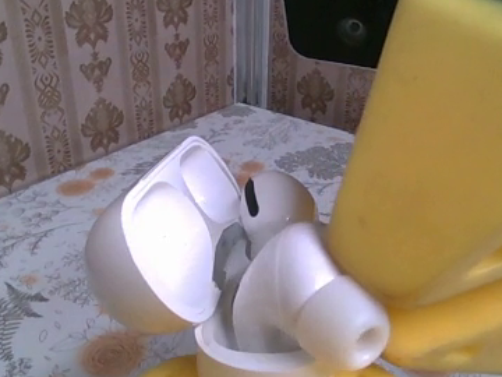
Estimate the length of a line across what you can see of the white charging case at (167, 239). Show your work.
Real span: about 2.1 cm
Edges: (126, 192), (218, 297)
Span in pixels = sqrt((218 - 126)^2 + (297 - 192)^2) = 140 px
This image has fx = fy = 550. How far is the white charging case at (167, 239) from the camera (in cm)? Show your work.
Distance from the camera = focal length * real span / span in pixels = 550 * 2.1 / 140 = 8.2 cm
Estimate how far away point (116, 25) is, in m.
0.679
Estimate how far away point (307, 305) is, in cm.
6.9
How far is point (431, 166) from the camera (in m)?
0.062
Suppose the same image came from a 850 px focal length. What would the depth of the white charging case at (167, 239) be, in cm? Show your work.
Distance from the camera = focal length * real span / span in pixels = 850 * 2.1 / 140 = 12.8 cm
